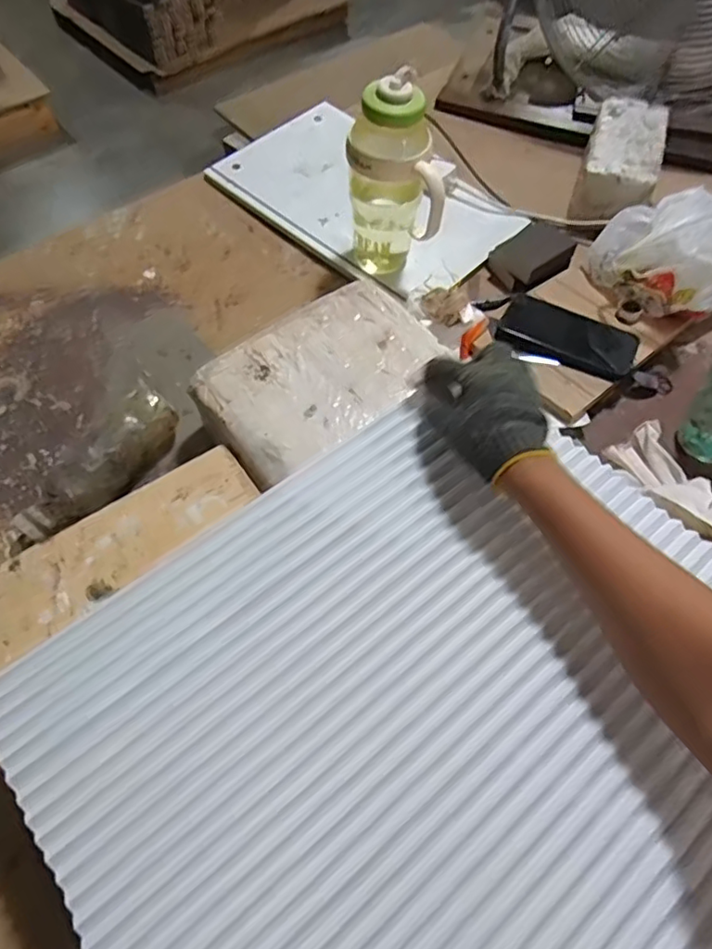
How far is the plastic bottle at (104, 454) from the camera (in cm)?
68.7
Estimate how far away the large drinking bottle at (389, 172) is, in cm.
77.4
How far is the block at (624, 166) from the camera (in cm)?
95.2
